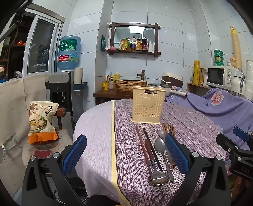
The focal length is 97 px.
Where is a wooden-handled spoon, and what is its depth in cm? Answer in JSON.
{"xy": [159, 179], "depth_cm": 15.9}
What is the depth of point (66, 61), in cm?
77.4
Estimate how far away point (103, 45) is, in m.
1.01
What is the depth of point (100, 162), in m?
0.21
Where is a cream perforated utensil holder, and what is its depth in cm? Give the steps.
Position in the image: (148, 105)
Opposite edges: (132, 104), (162, 106)
Apparent span = √((162 − 132)² + (106 − 104)²) = 30 px
Real span ≈ 13.1 cm
Distance = focal length × real span / apparent span = 97 × 13.1 / 30 = 42.4 cm
